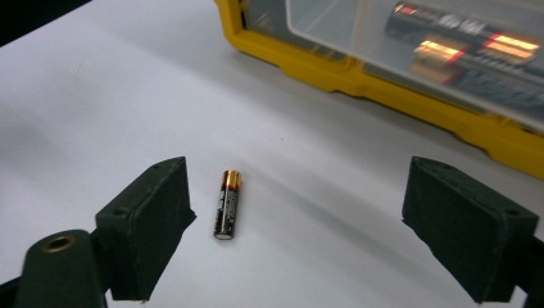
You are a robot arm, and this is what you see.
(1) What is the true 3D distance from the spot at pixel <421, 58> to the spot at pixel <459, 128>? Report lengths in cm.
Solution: approximately 14.8 centimeters
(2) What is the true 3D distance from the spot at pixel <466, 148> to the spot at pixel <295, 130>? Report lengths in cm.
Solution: approximately 13.5 centimeters
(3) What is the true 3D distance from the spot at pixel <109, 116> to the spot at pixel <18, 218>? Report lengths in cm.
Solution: approximately 10.9 centimeters
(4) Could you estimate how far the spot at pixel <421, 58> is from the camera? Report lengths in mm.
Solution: approximately 97 millimeters
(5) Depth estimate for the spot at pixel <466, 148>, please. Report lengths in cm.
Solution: approximately 21.7 centimeters
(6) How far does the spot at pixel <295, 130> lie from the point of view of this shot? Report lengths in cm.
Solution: approximately 24.0 centimeters
